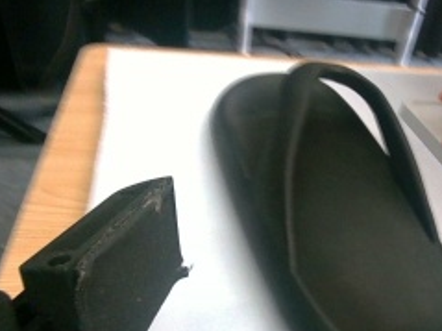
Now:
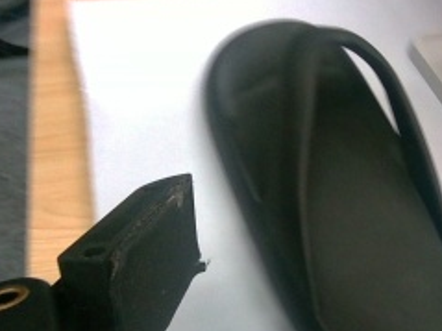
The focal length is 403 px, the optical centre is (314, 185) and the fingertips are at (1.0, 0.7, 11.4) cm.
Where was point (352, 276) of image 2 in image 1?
[333, 251]
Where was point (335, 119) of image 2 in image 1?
[328, 139]
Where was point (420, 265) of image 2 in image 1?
[402, 247]
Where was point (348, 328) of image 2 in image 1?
[325, 290]
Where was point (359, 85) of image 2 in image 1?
[352, 118]
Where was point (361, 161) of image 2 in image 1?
[349, 169]
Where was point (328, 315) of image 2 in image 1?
[310, 282]
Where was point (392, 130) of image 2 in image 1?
[381, 149]
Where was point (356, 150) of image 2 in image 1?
[345, 161]
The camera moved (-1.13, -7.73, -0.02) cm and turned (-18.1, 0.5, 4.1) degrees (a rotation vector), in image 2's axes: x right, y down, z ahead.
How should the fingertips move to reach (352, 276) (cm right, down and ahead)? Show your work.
Match in image 1: (333, 251)
Lens distortion: small
Without the rotation = (333, 251) rotated by (18.1, -0.5, -4.1) degrees = (330, 121)
Disparity in y = 121 - 276 = -155 px
Pixels from centre = 121 - 185 = -64 px
Depth = (focal length * move down - pixels from centre * move ahead) / disparity = (403 * (-7.73) - (-64) * (-0.02)) / (-155) = (-3115.19 - 1.28) / (-155) = -3116.47 / (-155) = 20.1 cm
Right of the camera = (x - centre x) * depth / focal length = (352 - 314) * 20.1 / 403 = 1.9 cm
Down from the camera = (y - centre y) * depth / focal length = (276 - 185) * 20.1 / 403 = 4.5 cm
From the fingertips = (right, down, depth) - fingertips = (1.9, 4.5, 20.1) - (1.0, 0.7, 11.4) = (0.9, 3.8, 8.7) cm
Between the fingers? no
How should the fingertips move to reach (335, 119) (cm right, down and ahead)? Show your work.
Match in image 1: (328, 139)
Lens distortion: small
Without the rotation = (328, 139) rotated by (18.1, -0.5, -4.1) degrees = (317, 0)
Disparity in y = 0 - 119 = -119 px
Pixels from centre = 0 - 185 = -185 px
Depth = (focal length * move down - pixels from centre * move ahead) / disparity = (403 * (-7.73) - (-185) * (-0.02)) / (-119) = (-3115.19 - 3.7) / (-119) = -3118.89 / (-119) = 26.2 cm
Right of the camera = (x - centre x) * depth / focal length = (335 - 314) * 26.2 / 403 = 1.4 cm
Down from the camera = (y - centre y) * depth / focal length = (119 - 185) * 26.2 / 403 = -4.3 cm
From the fingertips = (right, down, depth) - fingertips = (1.4, -4.3, 26.2) - (1.0, 0.7, 11.4) = (0.4, -5.0, 14.8) cm
Between the fingers? no
